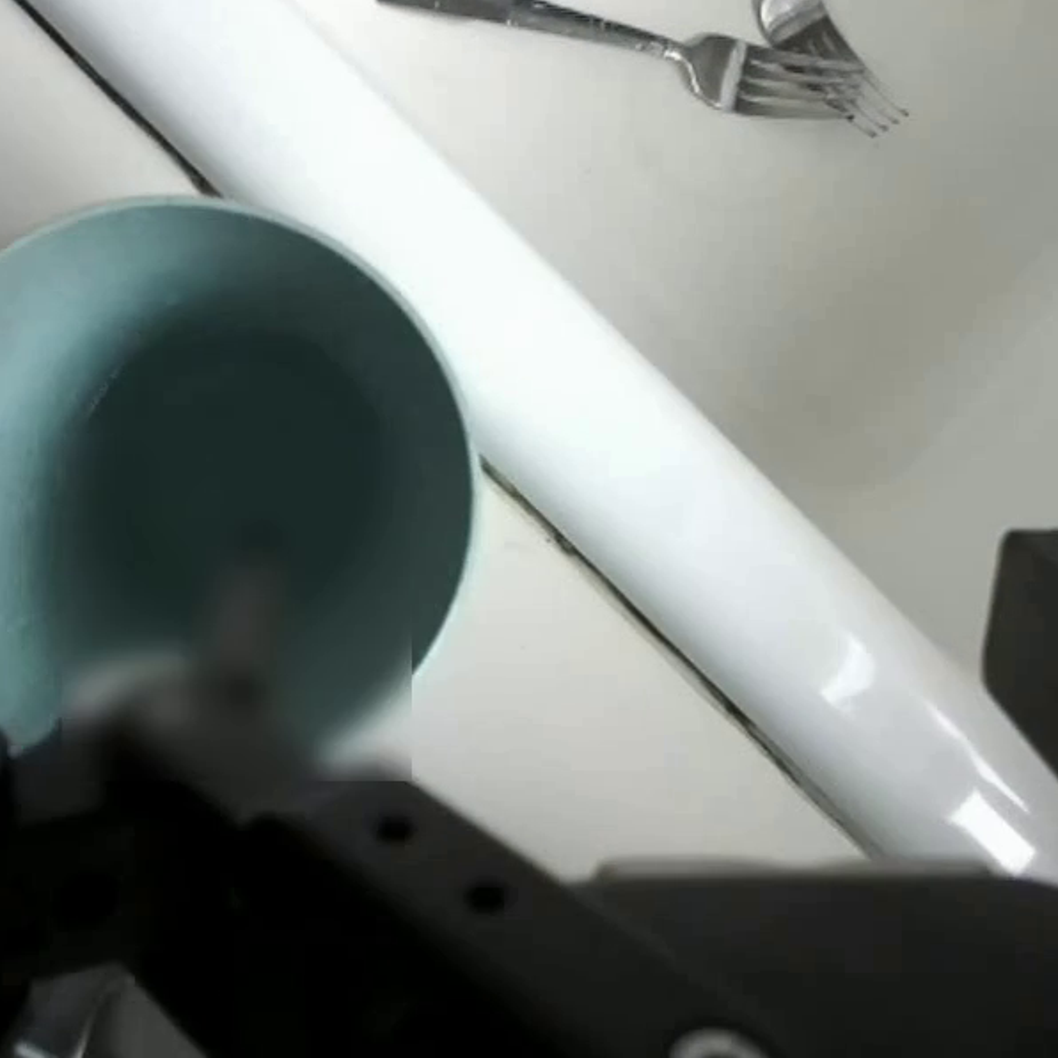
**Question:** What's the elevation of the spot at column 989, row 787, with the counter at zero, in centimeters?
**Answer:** Its height is 0.0 centimetres.

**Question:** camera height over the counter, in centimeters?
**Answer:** It's 31.3 centimetres up.

